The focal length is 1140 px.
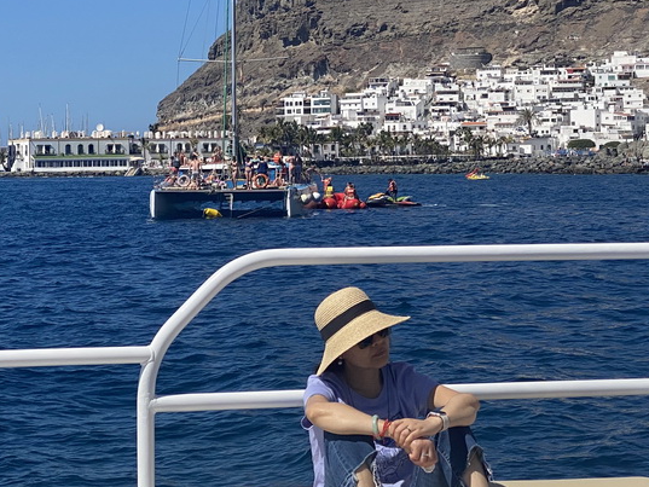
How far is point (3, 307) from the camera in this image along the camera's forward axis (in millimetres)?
20140

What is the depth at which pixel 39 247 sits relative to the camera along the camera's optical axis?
36745 millimetres

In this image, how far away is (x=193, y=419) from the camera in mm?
8942

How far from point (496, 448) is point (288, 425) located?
1947mm

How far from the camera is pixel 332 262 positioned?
291 centimetres

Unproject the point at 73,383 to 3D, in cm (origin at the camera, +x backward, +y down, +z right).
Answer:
(-1104, 137, -245)

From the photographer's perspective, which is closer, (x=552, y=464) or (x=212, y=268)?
(x=552, y=464)

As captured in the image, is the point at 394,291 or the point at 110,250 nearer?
the point at 394,291

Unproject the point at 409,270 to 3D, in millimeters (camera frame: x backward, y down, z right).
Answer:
(-20280, 459, 1472)

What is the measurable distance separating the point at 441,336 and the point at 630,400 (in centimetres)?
341

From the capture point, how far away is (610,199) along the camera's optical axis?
68.1m

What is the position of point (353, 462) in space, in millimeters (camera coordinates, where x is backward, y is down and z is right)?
(-2750, 516, 66)

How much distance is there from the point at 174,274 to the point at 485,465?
23.8 meters

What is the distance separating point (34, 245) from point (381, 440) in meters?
35.9

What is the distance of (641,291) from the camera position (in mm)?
17216

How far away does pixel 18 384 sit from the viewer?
1104 centimetres

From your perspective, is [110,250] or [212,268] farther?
[110,250]

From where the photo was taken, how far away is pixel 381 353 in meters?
2.82

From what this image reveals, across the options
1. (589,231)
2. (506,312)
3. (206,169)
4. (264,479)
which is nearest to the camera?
(264,479)

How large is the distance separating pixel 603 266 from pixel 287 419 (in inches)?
535

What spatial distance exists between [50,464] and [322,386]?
5789 mm

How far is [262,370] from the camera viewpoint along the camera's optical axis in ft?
40.1

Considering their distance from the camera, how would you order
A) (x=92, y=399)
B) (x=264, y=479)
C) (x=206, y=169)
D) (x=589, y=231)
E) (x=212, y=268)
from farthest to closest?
1. (x=206, y=169)
2. (x=589, y=231)
3. (x=212, y=268)
4. (x=92, y=399)
5. (x=264, y=479)
